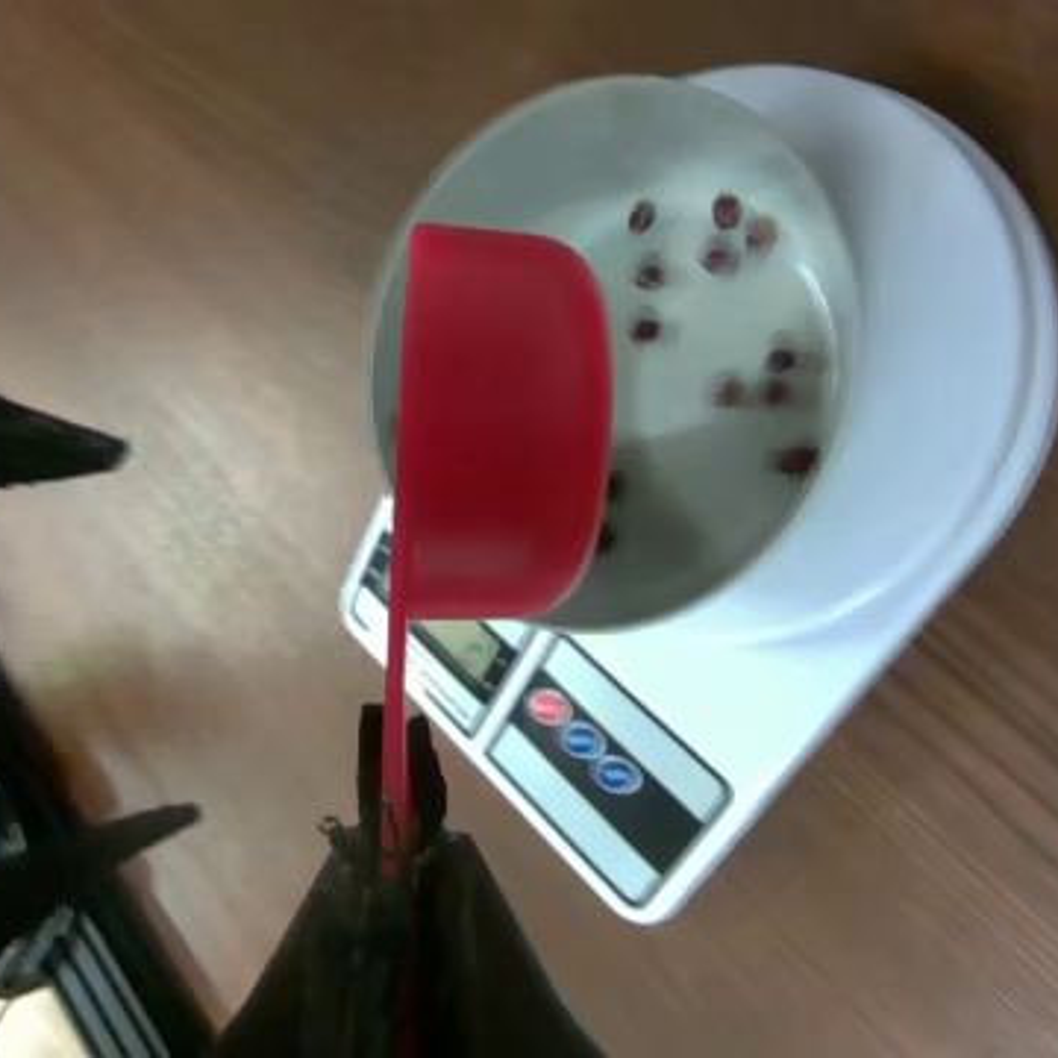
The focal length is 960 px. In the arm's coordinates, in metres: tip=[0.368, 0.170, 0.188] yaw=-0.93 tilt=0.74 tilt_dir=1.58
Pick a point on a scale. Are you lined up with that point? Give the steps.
Scale: at (642, 733)
Where the gripper would land, going straight down: (843, 657)
Gap right in the picture ≈ -0.055 m
Gap up in the picture ≈ -0.027 m
Picture right, in the arm's axes = (cos(yaw), sin(yaw)) = (cos(-0.93), sin(-0.93)) = (0.598, -0.802)
Picture up, in the arm's axes = (-sin(yaw), cos(yaw)) = (0.802, 0.598)
Move = gap right · picture right + gap up · picture up = -0.055 · (0.598, -0.802) + (-0.027) · (0.802, 0.598) = (-0.055, 0.028) m
New position = tip + move = (0.368, 0.170) + (-0.055, 0.028) = (0.313, 0.198) m
Length of the move = √((-0.055)² + 0.028²) = 0.062 m
Lined up (within 0.02 m)? 0.062 ≥ 0.02, so no
